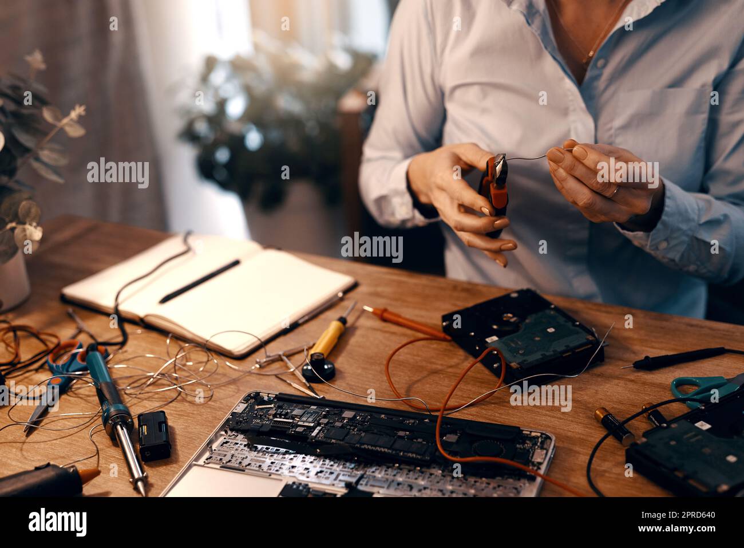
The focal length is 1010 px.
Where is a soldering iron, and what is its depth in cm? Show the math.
Pixel: (115, 414)
Endpoints: (88, 345), (145, 495)
Size in the image = √((145 − 88)² + (495 − 345)²) = 160 px
True size ≈ 15.5 cm
Distance = focal length × true size / size in the image = 1010 × 15.5 / 160 = 97.8 cm
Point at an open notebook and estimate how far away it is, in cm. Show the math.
Pixel: (218, 298)
Endpoints: (62, 291), (347, 289)
Size in the image = √((347 − 62)² + (291 − 289)²) = 285 px
True size ≈ 34.0 cm
Distance = focal length × true size / size in the image = 1010 × 34.0 / 285 = 120.5 cm
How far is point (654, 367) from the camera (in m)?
1.01
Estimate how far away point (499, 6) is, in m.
1.24
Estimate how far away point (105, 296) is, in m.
1.20
